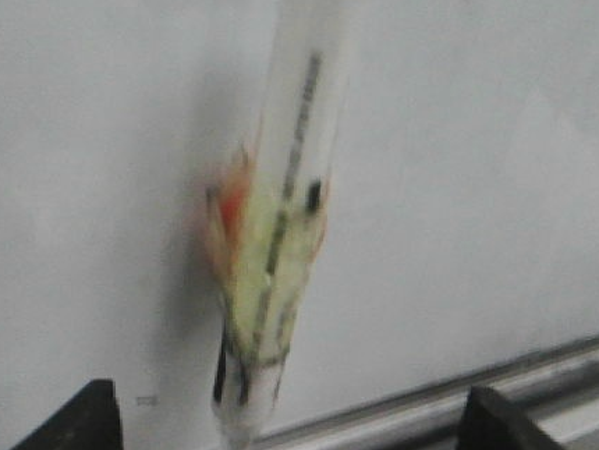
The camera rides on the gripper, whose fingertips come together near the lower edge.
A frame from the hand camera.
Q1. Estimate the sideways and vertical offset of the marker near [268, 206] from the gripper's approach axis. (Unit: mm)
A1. 4 millimetres to the left and 31 millimetres up.

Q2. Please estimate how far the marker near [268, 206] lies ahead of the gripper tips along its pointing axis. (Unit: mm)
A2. 28 millimetres.

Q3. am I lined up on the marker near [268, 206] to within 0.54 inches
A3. No.

